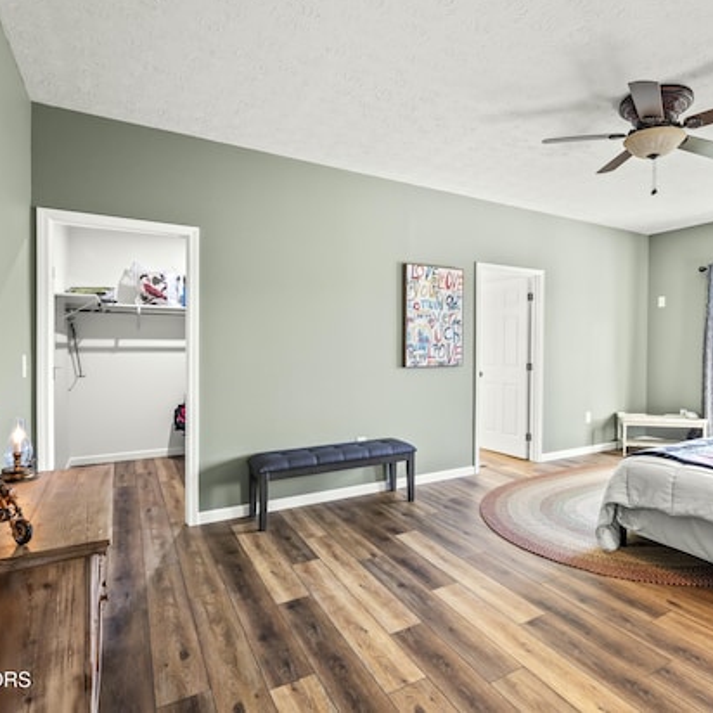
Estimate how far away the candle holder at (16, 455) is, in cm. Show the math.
Opposite edges: (17, 420), (26, 481)
Actual span ≈ 24.1 cm
Span in the image = √((26 − 17)² + (481 − 420)²) = 62 px
Focal length ≈ 510 px
Depth = focal length × actual span / span in the image = 510 × 24.1 / 62 = 198.2 cm
